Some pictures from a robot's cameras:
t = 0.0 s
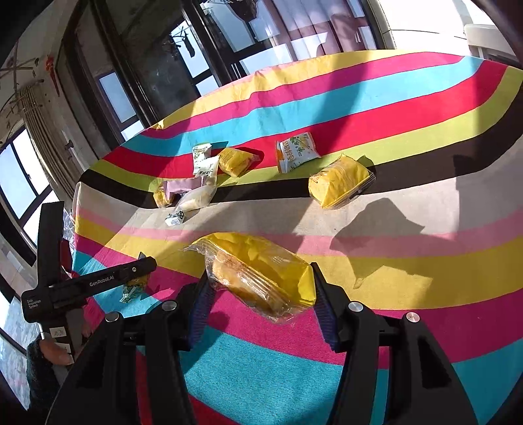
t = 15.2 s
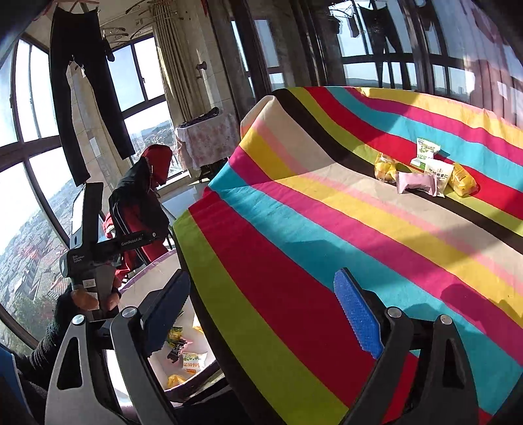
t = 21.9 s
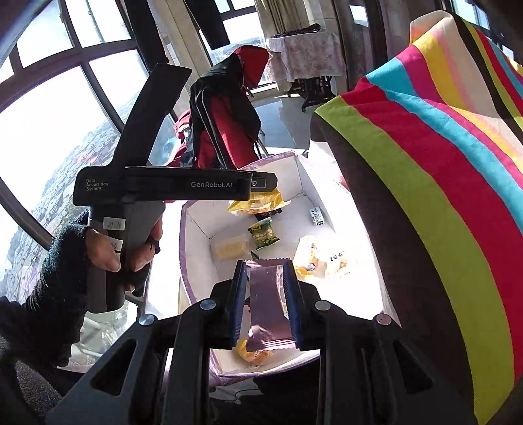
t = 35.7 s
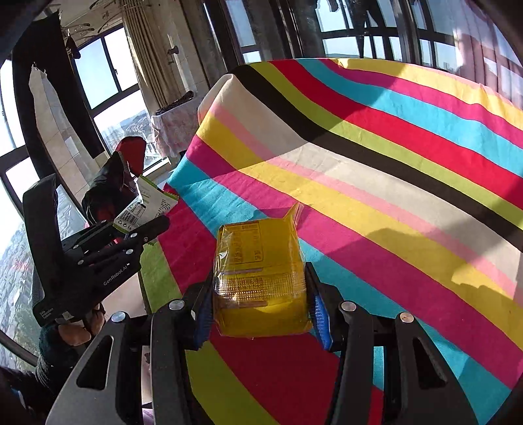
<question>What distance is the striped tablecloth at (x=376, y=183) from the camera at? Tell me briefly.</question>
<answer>Somewhere near 241 millimeters.</answer>
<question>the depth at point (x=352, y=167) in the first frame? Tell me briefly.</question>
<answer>Somewhere near 194 millimeters.</answer>
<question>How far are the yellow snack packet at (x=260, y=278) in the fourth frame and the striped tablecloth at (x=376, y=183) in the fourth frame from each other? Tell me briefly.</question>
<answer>Close to 225 millimeters.</answer>
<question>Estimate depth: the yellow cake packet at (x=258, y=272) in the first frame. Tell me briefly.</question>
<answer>The camera is 98 millimeters from the yellow cake packet at (x=258, y=272) in the first frame.</answer>
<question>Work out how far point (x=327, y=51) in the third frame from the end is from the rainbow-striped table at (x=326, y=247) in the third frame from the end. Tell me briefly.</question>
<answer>Approximately 990 millimeters.</answer>
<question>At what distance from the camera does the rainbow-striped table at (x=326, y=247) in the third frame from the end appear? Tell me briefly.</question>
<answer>228 millimeters.</answer>
